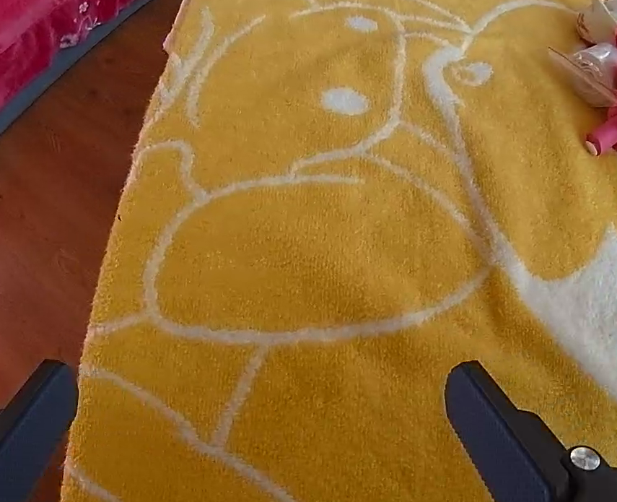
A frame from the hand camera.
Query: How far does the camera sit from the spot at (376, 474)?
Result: 16.1 centimeters
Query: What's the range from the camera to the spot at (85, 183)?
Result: 97.8 centimeters
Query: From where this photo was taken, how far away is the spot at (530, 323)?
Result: 18.7 centimeters
